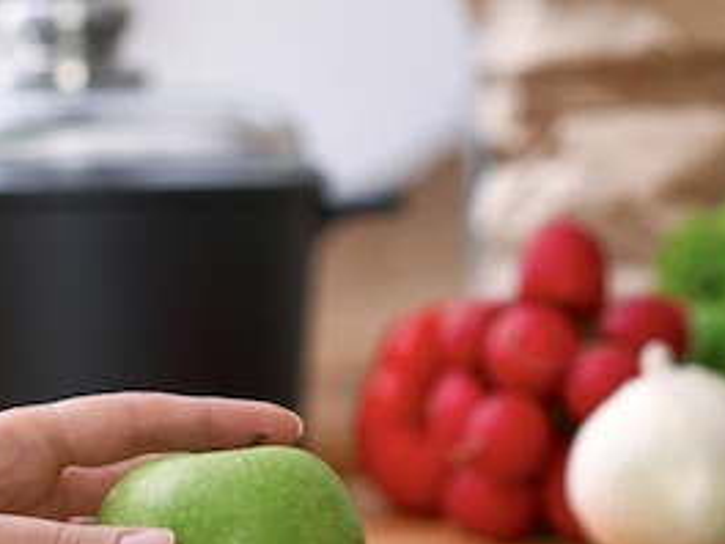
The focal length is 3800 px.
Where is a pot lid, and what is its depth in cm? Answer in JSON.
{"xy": [59, 144], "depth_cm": 173.7}
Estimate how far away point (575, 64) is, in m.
1.935
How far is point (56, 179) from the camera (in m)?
1.708
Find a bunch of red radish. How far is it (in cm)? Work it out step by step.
Pixel: (503, 388)
Opposite edges: (391, 504), (605, 289)
Apparent span = √((605 - 391)² + (504 - 289)²) = 303 px
Actual span ≈ 13.8 cm
Distance from the camera = focal length · actual span / apparent span = 3800 · 13.8 / 303 = 173.1 cm
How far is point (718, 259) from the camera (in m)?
1.779
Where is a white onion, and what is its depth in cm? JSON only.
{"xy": [676, 471], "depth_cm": 152.6}
